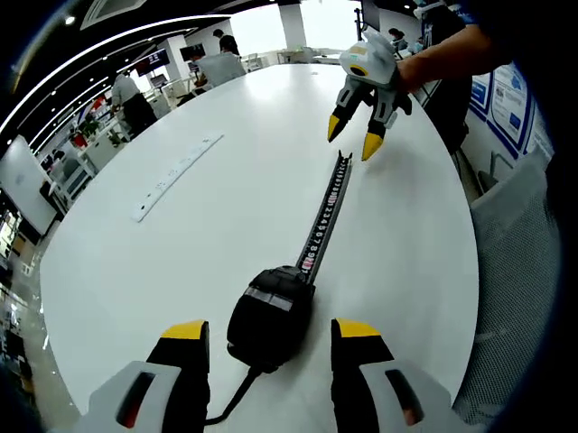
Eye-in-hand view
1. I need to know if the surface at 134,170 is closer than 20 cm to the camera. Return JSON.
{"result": false}
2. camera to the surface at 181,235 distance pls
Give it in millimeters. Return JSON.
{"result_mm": 264}
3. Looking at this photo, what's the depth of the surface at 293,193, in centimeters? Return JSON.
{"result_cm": 28.0}
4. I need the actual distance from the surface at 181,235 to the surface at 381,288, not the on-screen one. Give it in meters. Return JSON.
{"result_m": 0.279}
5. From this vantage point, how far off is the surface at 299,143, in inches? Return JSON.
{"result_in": 14.1}
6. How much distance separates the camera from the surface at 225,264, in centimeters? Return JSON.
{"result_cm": 22.8}
